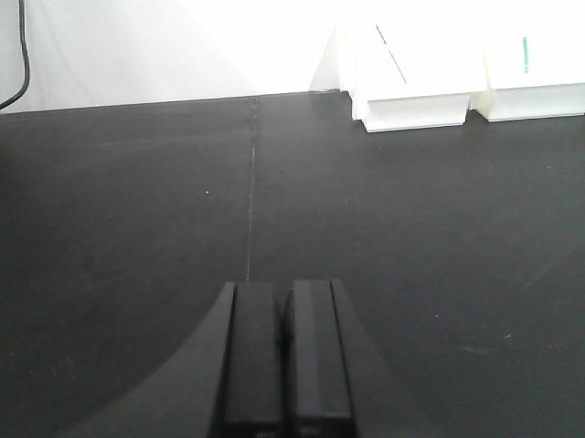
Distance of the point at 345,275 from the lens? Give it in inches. 14.3 in
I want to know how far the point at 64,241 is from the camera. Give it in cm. 42.9 cm
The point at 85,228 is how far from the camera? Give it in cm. 44.7 cm
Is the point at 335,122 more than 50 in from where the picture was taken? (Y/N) N
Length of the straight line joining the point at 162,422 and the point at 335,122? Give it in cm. 61.2 cm
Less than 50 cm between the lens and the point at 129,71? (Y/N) N
